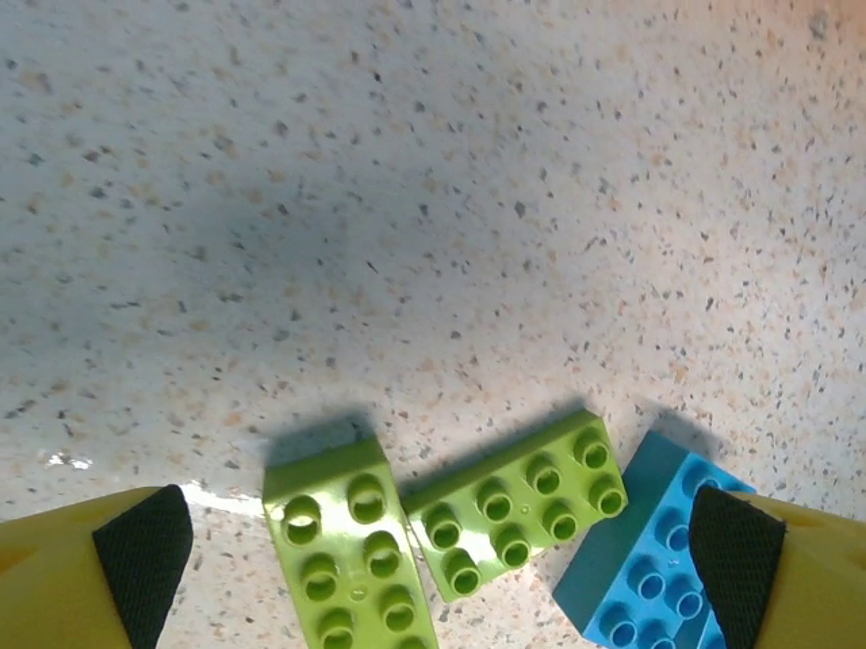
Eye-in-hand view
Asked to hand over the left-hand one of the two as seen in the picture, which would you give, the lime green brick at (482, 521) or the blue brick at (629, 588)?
the lime green brick
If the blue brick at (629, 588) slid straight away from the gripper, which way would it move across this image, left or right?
right
